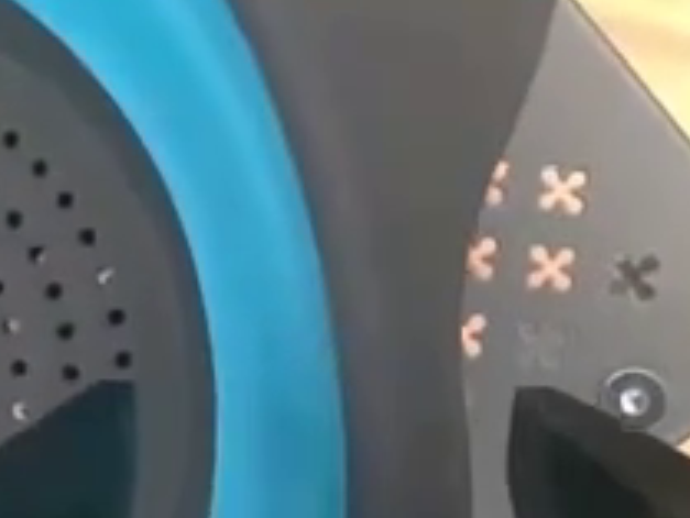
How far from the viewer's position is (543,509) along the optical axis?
0.322ft

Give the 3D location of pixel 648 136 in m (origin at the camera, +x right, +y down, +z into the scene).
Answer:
(0.084, -0.034, 0.309)

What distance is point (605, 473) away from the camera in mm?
86

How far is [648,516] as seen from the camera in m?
0.079

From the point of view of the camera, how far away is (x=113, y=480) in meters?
0.091

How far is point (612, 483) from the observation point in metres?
0.084

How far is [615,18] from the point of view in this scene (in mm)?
309

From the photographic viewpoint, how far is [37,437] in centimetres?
8.8

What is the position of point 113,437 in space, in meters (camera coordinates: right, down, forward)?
(-0.020, 0.015, 0.091)

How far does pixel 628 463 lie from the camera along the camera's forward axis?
8.7 cm

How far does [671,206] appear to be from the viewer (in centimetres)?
30.8
